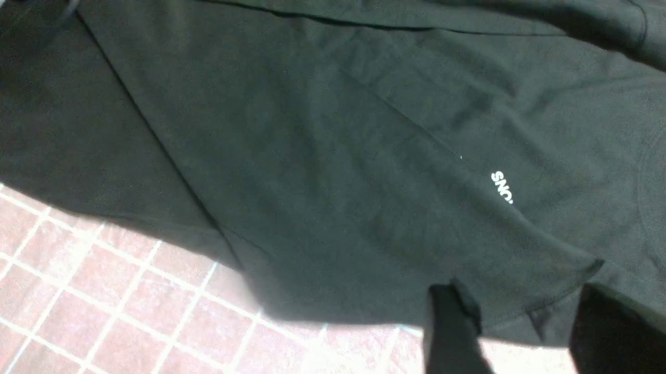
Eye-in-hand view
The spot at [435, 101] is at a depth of 40.4cm.
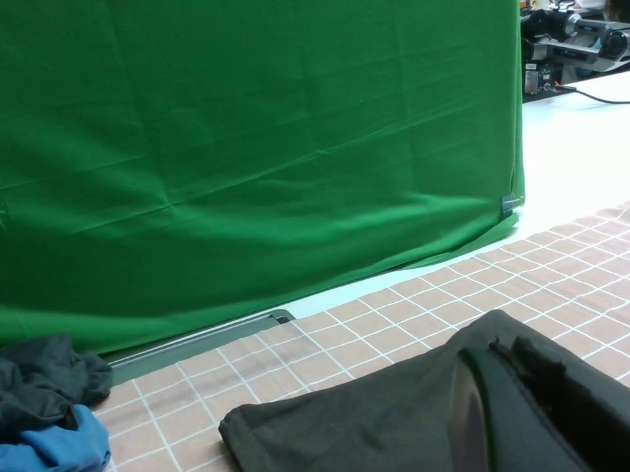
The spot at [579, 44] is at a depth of 188.7cm.
